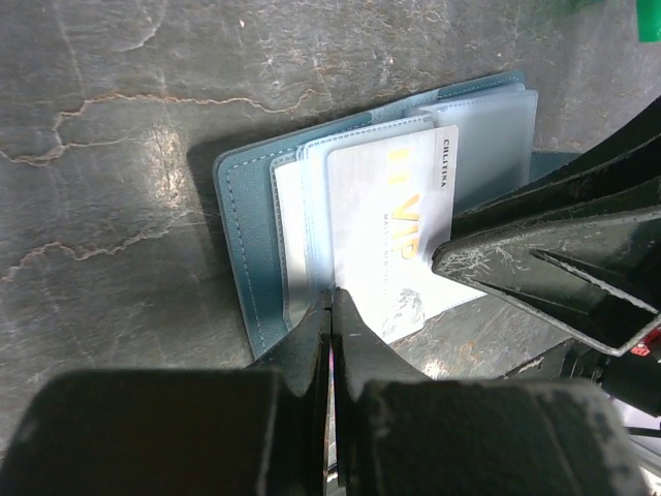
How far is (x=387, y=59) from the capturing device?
0.143m

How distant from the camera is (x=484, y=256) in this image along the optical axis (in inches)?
5.98

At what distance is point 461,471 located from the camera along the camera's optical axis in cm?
2.9

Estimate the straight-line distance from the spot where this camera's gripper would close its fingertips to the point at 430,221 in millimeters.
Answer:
50

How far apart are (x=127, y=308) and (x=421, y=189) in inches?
4.14

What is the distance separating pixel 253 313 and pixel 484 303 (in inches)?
6.34

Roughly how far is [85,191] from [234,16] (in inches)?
2.35

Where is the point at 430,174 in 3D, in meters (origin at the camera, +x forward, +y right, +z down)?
(0.149, 0.035, -0.028)

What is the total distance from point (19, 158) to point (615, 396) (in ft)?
1.666

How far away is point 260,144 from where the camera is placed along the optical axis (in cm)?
11.7

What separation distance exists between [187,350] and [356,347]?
63mm

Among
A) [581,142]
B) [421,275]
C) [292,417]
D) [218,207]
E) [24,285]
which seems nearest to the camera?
[292,417]

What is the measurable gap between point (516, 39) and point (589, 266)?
0.111 metres

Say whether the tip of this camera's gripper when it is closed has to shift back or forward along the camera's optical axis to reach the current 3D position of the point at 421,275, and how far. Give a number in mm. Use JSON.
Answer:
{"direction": "forward", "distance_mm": 21}

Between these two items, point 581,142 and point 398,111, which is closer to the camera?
point 398,111

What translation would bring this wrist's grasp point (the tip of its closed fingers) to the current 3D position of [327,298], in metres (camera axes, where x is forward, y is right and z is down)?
(-0.014, -0.001, -0.003)

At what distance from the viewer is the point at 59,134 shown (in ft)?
0.297

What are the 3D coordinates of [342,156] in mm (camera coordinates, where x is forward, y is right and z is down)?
(127, 2, -29)

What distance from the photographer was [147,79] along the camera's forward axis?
0.098 metres

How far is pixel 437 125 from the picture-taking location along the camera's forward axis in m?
0.150

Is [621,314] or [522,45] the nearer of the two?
[621,314]

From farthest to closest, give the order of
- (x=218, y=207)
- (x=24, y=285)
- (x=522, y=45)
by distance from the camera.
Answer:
(x=522, y=45), (x=218, y=207), (x=24, y=285)

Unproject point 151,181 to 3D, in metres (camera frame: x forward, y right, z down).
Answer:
(0.106, -0.049, -0.018)

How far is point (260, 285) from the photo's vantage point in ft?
0.430

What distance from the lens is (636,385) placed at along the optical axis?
389 millimetres

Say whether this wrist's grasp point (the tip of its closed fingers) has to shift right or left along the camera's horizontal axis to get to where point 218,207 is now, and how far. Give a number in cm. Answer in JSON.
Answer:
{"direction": "left", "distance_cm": 3.3}

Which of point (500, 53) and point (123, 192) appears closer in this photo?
point (123, 192)
